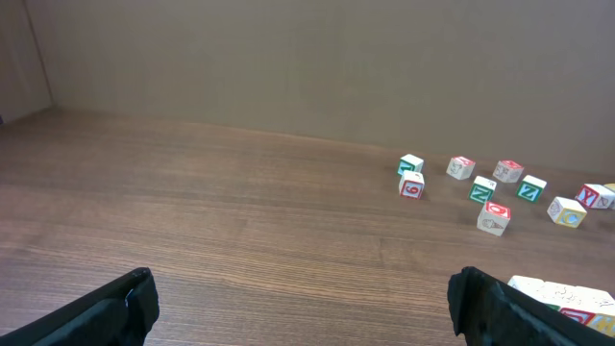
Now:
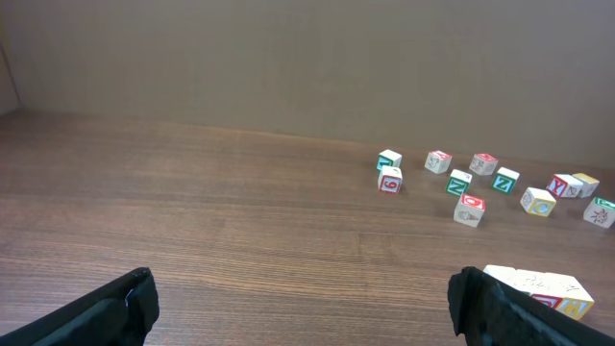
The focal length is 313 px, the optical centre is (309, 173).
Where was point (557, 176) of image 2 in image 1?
[587, 186]
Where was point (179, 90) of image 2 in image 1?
[203, 91]
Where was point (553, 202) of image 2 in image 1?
[584, 213]
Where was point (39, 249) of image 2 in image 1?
[71, 242]
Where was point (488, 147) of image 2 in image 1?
[512, 155]
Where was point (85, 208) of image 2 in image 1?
[112, 203]
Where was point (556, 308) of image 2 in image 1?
[588, 323]
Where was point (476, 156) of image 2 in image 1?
[500, 163]
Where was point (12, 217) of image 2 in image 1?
[45, 210]
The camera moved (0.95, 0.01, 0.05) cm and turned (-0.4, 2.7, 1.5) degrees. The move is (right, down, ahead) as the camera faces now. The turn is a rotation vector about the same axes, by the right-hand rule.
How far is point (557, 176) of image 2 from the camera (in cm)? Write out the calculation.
Same point in image 1: (587, 186)
Lens distortion: small
With the camera's turn undone = (587, 186) rotated by (0.4, -2.7, -1.5) degrees = (562, 177)
Disparity in x = 562 - 557 = 5 px, too small to triangulate
Depth: about 52.4 cm
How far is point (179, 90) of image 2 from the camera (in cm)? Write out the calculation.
Same point in image 1: (203, 91)
Lens distortion: small
With the camera's turn undone = (203, 91) rotated by (0.4, -2.7, -1.5) degrees = (184, 90)
Disparity in x = 184 - 179 = 5 px, too small to triangulate
Depth: about 58.6 cm
